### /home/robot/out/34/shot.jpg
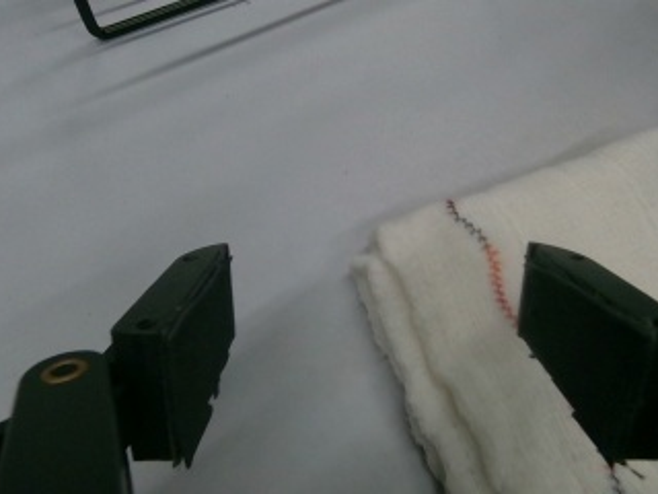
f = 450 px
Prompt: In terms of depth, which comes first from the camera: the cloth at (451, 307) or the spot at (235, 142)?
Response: The cloth at (451, 307)

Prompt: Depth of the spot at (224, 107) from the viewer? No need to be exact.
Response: Approximately 16 centimeters

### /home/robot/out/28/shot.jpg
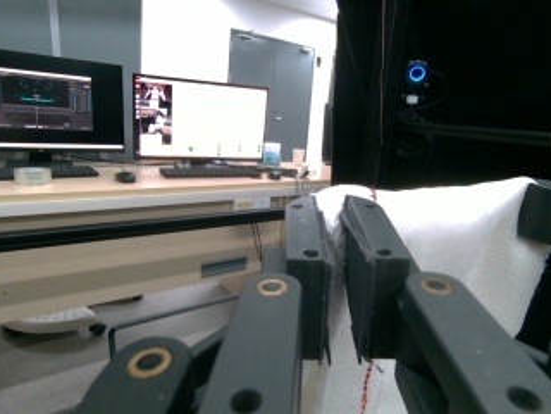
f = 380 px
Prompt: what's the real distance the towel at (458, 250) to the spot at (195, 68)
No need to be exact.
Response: Approximately 468 centimeters

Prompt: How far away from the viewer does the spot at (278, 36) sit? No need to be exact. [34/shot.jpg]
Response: Approximately 18 centimeters

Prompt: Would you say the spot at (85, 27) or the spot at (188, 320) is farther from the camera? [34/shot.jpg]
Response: The spot at (85, 27)

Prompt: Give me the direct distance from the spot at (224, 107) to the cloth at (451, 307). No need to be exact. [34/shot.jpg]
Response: Approximately 11 centimeters

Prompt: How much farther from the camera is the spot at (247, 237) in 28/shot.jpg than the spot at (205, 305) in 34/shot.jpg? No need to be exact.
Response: 158 centimeters

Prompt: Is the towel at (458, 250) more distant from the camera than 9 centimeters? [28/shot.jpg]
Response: Yes

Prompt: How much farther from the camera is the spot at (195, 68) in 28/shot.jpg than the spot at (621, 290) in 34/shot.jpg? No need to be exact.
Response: 434 centimeters

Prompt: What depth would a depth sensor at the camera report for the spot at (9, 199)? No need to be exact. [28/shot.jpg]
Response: Approximately 112 centimeters

